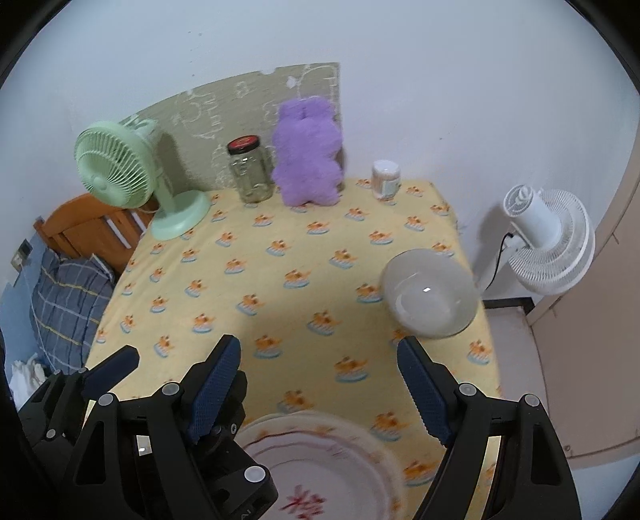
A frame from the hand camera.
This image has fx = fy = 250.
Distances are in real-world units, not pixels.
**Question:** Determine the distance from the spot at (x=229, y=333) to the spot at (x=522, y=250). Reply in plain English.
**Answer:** I get 27.0in.

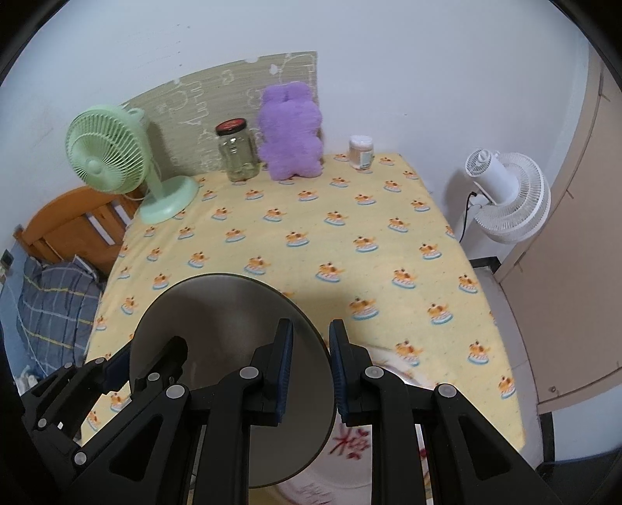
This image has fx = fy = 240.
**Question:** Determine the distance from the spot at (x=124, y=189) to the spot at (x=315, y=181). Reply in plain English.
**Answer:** I get 16.4in.

